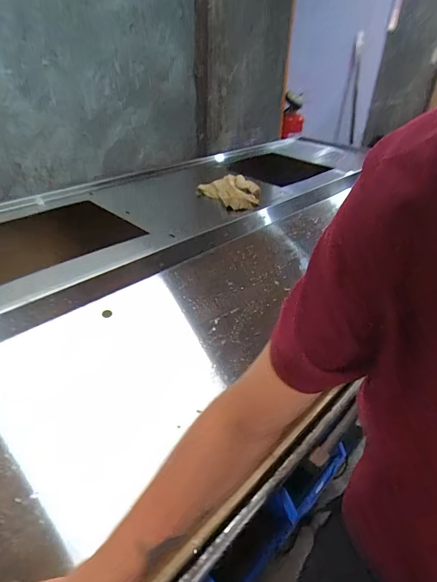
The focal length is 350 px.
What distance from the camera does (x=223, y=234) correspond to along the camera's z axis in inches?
31.89

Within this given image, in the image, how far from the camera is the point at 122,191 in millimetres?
1098

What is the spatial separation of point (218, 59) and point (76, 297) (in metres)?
1.368

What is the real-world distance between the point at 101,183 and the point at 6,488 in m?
0.826

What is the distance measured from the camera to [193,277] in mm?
740

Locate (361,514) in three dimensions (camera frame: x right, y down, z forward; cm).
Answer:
(19.2, 30.0, 46.9)

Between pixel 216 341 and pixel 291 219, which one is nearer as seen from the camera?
pixel 216 341

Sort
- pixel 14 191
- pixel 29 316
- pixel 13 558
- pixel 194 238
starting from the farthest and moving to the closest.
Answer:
pixel 14 191 → pixel 194 238 → pixel 29 316 → pixel 13 558

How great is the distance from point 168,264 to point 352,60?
8.058ft

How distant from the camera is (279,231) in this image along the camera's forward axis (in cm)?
92.8

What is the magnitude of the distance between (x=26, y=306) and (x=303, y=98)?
2117 millimetres

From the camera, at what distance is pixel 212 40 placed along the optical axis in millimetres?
1443

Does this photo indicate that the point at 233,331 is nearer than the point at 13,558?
No

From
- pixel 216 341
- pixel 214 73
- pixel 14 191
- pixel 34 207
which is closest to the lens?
pixel 216 341

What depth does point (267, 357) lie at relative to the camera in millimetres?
345

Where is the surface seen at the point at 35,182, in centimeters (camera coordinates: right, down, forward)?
(-73.5, -43.6, 140.5)

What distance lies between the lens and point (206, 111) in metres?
1.634

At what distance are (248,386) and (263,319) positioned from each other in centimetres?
37.5

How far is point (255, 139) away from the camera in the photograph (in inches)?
71.61

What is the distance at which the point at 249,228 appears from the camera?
0.862 metres

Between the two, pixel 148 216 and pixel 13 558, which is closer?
pixel 13 558

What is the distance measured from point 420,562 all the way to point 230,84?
1760mm

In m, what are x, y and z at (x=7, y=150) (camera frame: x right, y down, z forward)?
(-0.747, -0.498, 1.239)
